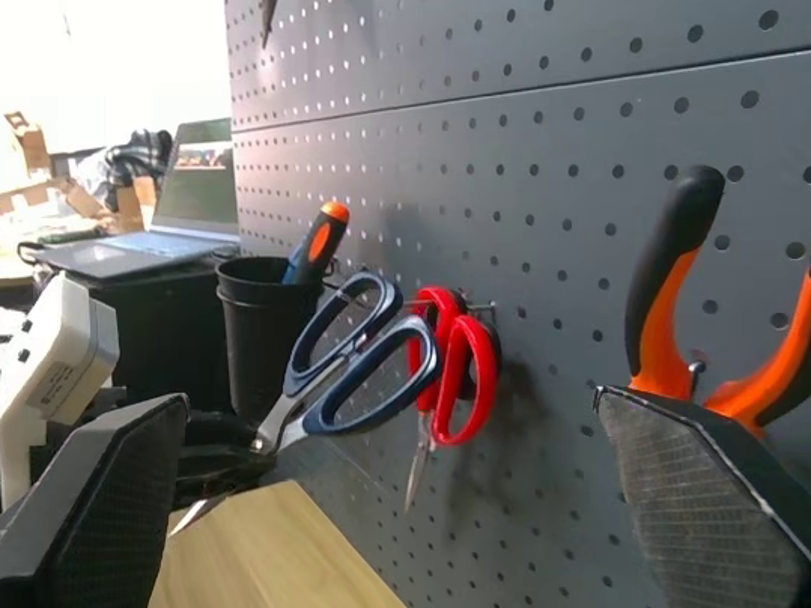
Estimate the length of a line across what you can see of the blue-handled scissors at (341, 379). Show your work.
Actual span ~ 9.2 cm
Endpoints: (267, 454), (403, 318)
Span in the image = sqrt((403 - 267)**2 + (454 - 318)**2) = 192 px
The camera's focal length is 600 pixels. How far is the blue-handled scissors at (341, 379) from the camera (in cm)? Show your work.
Depth = focal length * actual span / span in the image = 600 * 9.2 / 192 = 28.8 cm
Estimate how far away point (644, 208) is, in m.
0.226
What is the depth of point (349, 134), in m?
0.423
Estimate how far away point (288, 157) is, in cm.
53.5
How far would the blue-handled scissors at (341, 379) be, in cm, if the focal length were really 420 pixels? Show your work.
Depth = focal length * actual span / span in the image = 420 * 9.2 / 192 = 20.1 cm
